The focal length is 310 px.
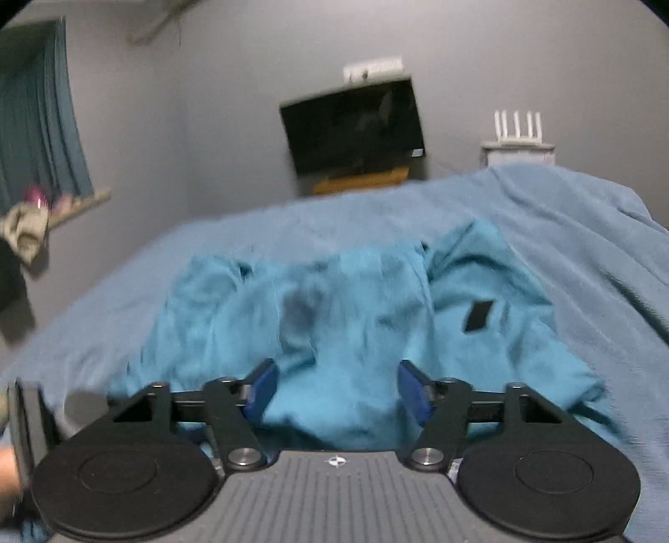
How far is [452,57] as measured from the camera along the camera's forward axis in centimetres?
145.3

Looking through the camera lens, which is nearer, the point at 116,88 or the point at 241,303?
the point at 241,303

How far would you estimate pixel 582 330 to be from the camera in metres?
0.29

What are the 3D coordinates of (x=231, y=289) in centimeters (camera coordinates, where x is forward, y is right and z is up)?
(46.1, -16.1, 0.9)

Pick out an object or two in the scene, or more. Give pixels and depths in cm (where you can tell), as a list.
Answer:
- shirt [334,317]: 36.4 cm
- curtain [37,121]

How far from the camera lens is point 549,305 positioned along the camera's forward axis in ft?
0.99

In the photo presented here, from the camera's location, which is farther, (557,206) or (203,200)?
(203,200)

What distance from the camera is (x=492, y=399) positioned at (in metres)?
0.08

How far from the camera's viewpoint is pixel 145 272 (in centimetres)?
80.7

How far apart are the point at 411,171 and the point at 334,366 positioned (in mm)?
1877

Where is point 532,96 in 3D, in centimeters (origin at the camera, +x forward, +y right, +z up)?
(141.1, 121.6, 125.0)

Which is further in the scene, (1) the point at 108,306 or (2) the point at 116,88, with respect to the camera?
(2) the point at 116,88

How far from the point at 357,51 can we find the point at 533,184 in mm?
1641

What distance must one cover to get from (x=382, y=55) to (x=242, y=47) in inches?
40.56

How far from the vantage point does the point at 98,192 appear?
1659 millimetres

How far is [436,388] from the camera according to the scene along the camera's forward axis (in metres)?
0.10

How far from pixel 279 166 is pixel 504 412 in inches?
91.00

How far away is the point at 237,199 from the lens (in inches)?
91.72
